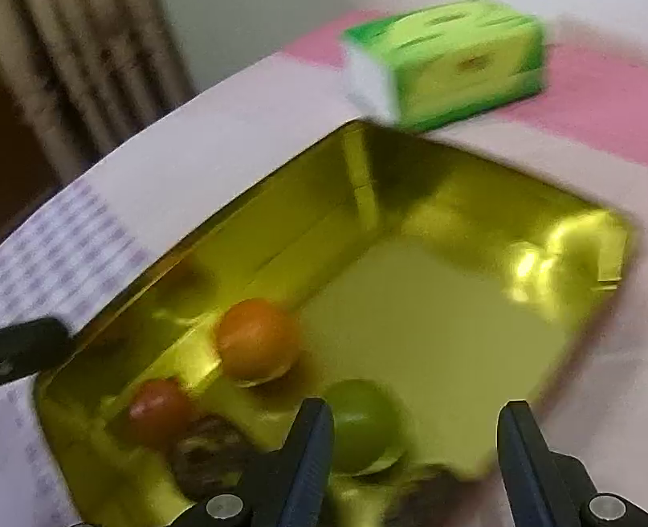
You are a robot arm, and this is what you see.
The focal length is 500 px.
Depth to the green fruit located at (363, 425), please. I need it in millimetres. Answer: 166 millimetres
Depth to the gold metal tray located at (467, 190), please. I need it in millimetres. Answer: 249 millimetres
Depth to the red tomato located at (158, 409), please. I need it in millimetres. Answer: 202 millimetres
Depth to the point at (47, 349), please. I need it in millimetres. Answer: 158 millimetres
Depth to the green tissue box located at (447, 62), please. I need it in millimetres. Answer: 308 millimetres
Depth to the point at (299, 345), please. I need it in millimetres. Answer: 223 millimetres
